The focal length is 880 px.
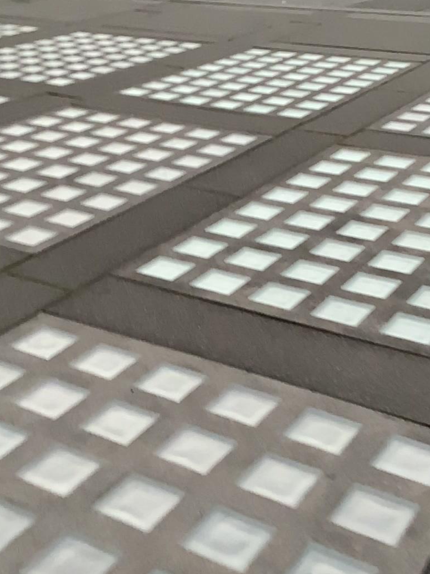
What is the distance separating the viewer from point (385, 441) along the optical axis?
2.54m

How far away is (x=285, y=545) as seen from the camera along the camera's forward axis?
2136mm

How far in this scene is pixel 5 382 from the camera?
9.29 feet

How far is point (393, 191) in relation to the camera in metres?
4.45

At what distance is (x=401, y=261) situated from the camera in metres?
3.70

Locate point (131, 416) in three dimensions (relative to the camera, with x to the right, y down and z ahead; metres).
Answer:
(-0.25, 0.39, 2.65)

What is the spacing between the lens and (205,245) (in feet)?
12.7

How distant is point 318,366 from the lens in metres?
2.92

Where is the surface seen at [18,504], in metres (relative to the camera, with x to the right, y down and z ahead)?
(-0.51, 0.56, 2.28)

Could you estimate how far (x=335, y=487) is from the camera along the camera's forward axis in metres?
2.35

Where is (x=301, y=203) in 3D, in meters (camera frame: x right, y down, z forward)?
(0.42, -0.41, 4.32)

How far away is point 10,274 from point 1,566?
1718mm

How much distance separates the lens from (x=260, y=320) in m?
3.22
